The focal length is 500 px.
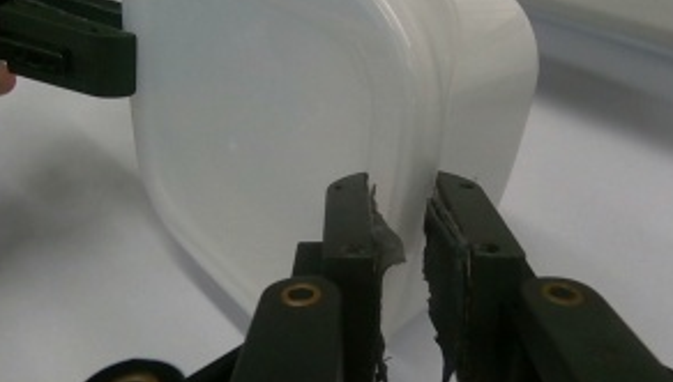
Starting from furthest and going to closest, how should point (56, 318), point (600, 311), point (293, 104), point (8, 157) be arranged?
point (8, 157) > point (56, 318) > point (293, 104) > point (600, 311)

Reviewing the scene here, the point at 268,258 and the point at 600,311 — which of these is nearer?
the point at 600,311

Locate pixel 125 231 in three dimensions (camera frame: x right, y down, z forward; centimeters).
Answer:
(-10.6, 2.0, 25.6)

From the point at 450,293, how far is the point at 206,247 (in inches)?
4.92

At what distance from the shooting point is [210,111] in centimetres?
16.4

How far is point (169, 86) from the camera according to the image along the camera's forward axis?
17.3cm

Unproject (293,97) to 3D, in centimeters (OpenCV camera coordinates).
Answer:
(-1.1, -2.3, 12.6)

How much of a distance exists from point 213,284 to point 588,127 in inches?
6.83

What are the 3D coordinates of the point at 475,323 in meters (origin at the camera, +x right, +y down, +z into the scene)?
(0.021, 0.020, 0.075)

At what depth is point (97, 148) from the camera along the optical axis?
0.971 feet

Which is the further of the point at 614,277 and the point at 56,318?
the point at 56,318

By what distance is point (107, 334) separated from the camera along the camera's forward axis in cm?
22.7

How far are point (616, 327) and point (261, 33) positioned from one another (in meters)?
0.103

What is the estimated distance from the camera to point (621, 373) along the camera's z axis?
5.3 centimetres

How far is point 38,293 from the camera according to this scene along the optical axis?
0.253m

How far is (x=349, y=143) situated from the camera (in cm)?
11.2

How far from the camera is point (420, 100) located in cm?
9.2

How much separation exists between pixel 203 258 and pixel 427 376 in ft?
0.300

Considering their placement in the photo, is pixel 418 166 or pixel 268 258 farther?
pixel 268 258

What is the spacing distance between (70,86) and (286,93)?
0.086 metres

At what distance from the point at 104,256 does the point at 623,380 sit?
0.247 meters

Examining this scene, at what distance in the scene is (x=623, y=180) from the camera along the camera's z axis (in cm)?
18.6

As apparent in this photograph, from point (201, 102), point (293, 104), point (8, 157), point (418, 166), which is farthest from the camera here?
point (8, 157)
